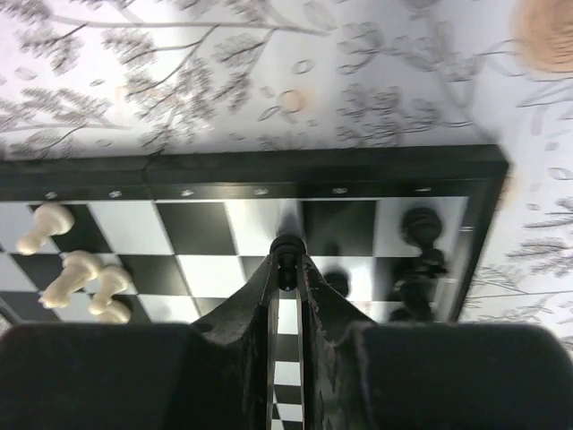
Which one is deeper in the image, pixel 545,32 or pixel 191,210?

Pixel 191,210.

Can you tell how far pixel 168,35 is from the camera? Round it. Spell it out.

Twelve centimetres.

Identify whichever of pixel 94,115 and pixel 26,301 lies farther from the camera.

Pixel 26,301.

